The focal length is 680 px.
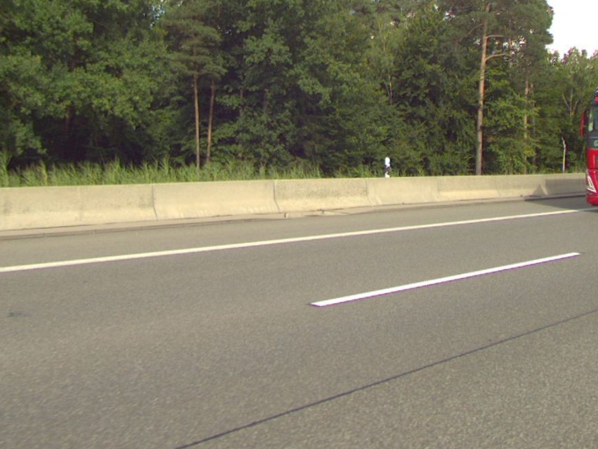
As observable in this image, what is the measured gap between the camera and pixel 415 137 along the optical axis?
213 ft

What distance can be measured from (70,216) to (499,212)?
35.4ft

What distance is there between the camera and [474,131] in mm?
63030

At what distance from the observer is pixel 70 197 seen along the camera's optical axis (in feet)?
42.4

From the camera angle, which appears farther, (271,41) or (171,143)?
(171,143)

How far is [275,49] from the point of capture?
42535 mm

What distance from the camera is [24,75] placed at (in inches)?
922

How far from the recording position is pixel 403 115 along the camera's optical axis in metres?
65.2

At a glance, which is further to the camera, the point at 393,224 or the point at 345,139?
the point at 345,139

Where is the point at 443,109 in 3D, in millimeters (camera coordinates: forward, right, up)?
(62857, 13136, 10179)

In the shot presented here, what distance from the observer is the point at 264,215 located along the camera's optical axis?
15.4 meters

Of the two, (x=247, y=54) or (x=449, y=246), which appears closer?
(x=449, y=246)

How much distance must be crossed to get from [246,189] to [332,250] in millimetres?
5871

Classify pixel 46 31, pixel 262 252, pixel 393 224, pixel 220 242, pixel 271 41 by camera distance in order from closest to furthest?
pixel 262 252 < pixel 220 242 < pixel 393 224 < pixel 46 31 < pixel 271 41

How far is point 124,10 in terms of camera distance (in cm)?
3225

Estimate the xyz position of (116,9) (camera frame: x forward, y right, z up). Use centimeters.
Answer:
(3217, -903, 1012)

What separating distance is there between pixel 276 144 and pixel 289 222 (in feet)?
118

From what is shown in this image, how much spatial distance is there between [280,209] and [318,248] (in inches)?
232

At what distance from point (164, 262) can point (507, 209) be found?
12.4m

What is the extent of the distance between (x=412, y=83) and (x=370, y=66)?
8892mm

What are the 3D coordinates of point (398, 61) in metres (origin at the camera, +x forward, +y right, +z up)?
(70.84, 10.35, 16.36)

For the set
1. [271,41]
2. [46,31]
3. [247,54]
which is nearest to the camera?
[46,31]

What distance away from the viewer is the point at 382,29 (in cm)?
6869
